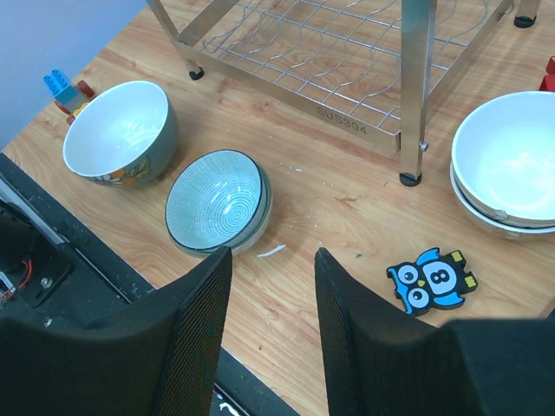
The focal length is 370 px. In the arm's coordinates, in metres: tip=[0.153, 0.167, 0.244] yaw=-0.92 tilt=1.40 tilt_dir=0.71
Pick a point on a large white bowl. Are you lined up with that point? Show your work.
Large white bowl: at (542, 152)
Spot straight below the gripper: (352, 348)
Gap right in the image ≈ 0.185 m
Gap up in the image ≈ 0.146 m
Image right, in the arm's axes = (cos(yaw), sin(yaw)) = (cos(-0.92), sin(-0.92)) = (0.606, -0.796)
Image up, in the arm's axes = (-sin(yaw), cos(yaw)) = (0.796, 0.606)
Move = gap right * image right + gap up * image up = 0.185 * (0.606, -0.796) + 0.146 * (0.796, 0.606) = (0.228, -0.059) m
New position = tip + move = (0.153, 0.167) + (0.228, -0.059) = (0.381, 0.108) m
Length of the move = sqrt(0.228^2 + (-0.059)^2) = 0.236 m
Lined up (within 0.02 m)? 0.236 >= 0.02, so no
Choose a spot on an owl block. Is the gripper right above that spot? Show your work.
Owl block: at (432, 281)
Spot straight below the gripper: (352, 348)
Gap right in the image ≈ 0.079 m
Gap up in the image ≈ 0.052 m
Image right, in the arm's axes = (cos(yaw), sin(yaw)) = (cos(-0.92), sin(-0.92)) = (0.606, -0.796)
Image up, in the arm's axes = (-sin(yaw), cos(yaw)) = (0.796, 0.606)
Move = gap right * image right + gap up * image up = 0.079 * (0.606, -0.796) + 0.052 * (0.796, 0.606) = (0.089, -0.031) m
New position = tip + move = (0.153, 0.167) + (0.089, -0.031) = (0.242, 0.136) m
Length of the move = sqrt(0.089^2 + (-0.031)^2) = 0.094 m
Lined up (within 0.02 m)? 0.094 >= 0.02, so no
